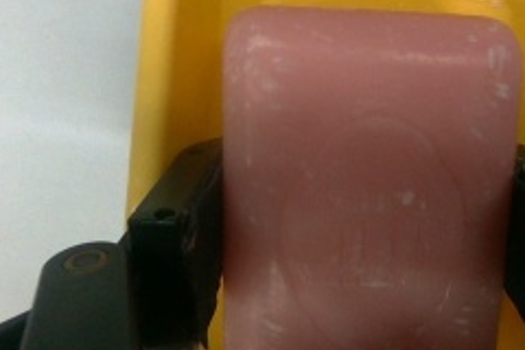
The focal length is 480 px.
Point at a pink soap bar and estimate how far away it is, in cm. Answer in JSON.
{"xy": [372, 95], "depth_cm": 7.1}
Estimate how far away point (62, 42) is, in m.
0.123
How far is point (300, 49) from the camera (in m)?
0.070
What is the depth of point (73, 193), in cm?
12.9
